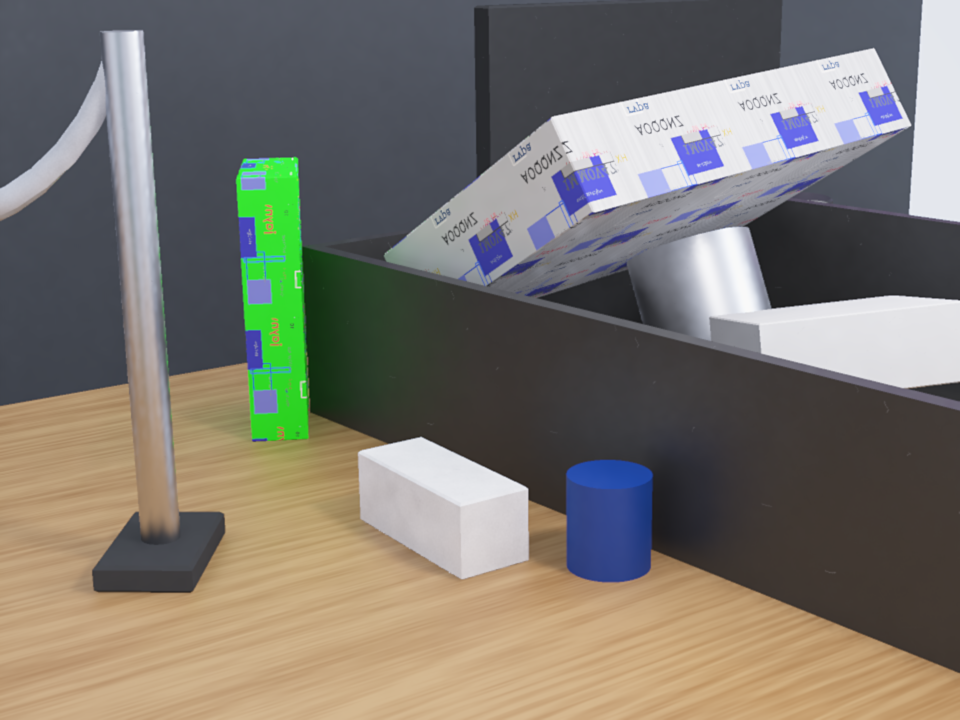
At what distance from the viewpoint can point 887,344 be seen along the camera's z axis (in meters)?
0.88

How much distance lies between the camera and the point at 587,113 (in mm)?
836

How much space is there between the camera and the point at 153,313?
0.73 metres

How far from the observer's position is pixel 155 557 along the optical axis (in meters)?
0.75

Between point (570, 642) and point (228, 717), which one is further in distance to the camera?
point (570, 642)

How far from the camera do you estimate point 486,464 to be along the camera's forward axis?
88.7cm

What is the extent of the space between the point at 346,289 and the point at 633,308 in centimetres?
32.5

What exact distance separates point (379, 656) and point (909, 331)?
404 millimetres

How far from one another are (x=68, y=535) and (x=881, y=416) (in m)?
0.45

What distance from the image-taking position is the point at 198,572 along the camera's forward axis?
2.461 ft

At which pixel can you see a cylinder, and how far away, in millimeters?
[608,520], 737 millimeters

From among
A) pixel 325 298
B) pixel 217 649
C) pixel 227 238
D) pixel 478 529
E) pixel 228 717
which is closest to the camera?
pixel 228 717

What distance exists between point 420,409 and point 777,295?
39.0 cm

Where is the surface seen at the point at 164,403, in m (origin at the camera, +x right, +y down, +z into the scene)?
(-0.162, 0.022, 0.749)

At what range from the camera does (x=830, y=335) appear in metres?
0.88

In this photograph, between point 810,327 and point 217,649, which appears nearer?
point 217,649

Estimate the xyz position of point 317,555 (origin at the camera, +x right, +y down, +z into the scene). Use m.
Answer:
(-0.088, 0.105, 0.786)

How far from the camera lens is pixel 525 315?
833mm
